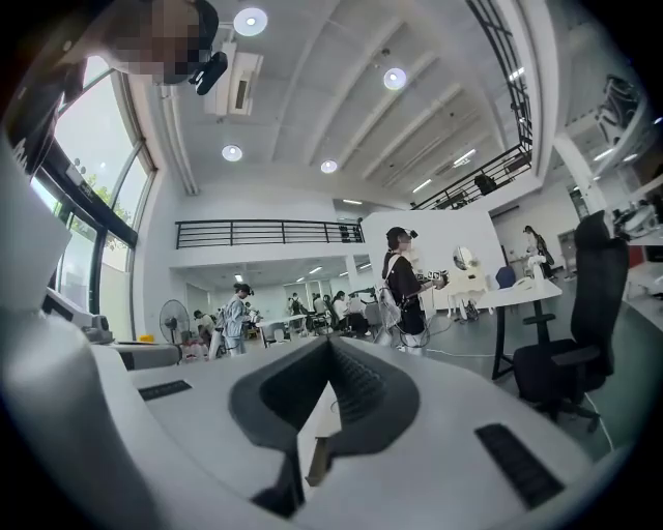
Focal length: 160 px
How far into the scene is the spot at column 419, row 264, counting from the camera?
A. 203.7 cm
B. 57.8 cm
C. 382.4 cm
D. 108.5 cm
C. 382.4 cm
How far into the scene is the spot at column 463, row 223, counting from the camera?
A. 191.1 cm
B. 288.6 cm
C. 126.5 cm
B. 288.6 cm
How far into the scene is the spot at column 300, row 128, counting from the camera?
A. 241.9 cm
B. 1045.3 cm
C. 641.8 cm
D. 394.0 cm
D. 394.0 cm
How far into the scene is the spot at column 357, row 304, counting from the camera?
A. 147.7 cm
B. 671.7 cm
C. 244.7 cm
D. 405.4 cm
D. 405.4 cm
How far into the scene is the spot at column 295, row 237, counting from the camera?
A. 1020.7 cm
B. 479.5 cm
B. 479.5 cm
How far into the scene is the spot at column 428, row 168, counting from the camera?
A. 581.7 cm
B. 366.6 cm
A. 581.7 cm
